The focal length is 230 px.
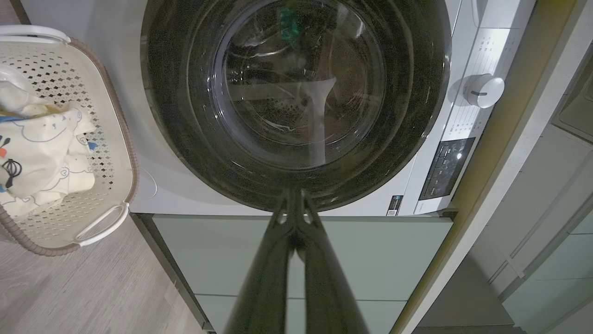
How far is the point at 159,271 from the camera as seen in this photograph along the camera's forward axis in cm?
81.8

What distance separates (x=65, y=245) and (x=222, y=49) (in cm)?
36.4

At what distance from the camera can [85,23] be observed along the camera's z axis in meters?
0.348

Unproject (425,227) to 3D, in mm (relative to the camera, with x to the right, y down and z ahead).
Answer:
(315, 158, 548)

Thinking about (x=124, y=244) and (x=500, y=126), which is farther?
(x=124, y=244)

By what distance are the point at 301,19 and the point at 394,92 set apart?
0.617 ft

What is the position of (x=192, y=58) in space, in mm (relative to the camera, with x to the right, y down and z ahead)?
(-160, -161, 353)

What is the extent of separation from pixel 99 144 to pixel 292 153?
367mm

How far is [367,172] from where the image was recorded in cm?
43.2

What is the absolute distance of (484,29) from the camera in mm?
319

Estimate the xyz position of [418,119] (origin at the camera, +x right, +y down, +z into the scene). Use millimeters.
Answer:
(197, -67, 362)

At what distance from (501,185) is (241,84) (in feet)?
1.777

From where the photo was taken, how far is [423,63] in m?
0.325

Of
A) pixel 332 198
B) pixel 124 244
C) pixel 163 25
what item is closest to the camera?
pixel 163 25

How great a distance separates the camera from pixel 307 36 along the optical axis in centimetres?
36.5

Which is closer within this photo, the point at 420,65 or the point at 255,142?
the point at 420,65

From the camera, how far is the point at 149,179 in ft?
1.746

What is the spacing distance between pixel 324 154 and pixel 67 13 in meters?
0.498

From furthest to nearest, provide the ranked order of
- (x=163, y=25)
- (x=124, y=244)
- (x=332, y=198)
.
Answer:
1. (x=124, y=244)
2. (x=332, y=198)
3. (x=163, y=25)

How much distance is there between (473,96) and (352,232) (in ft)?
1.281

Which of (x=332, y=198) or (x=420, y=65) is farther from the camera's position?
(x=332, y=198)

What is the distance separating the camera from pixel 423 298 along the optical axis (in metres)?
0.693

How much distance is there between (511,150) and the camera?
38.9 centimetres
